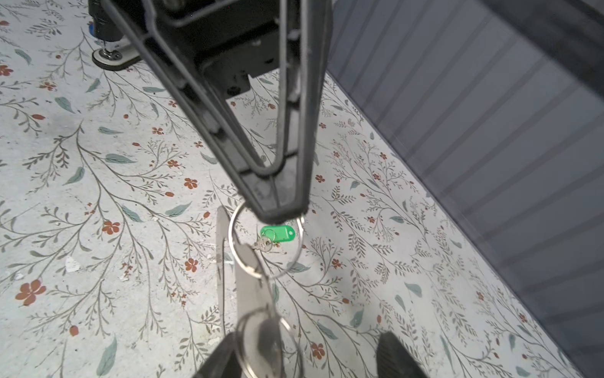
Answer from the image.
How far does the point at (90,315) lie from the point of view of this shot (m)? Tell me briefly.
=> I'd estimate 0.228 m.
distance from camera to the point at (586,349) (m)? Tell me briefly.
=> The point at (586,349) sits about 0.423 m away.
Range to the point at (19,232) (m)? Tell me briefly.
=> The camera is 0.244 m from the point at (19,232).
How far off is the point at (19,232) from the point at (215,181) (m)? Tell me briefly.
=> I'd say 0.186 m.
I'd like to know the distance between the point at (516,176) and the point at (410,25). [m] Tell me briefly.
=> Just about 0.353 m.
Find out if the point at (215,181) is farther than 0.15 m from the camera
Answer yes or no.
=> Yes.
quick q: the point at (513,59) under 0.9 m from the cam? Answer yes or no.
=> Yes.
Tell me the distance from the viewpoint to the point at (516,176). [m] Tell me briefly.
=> Roughly 0.452 m.
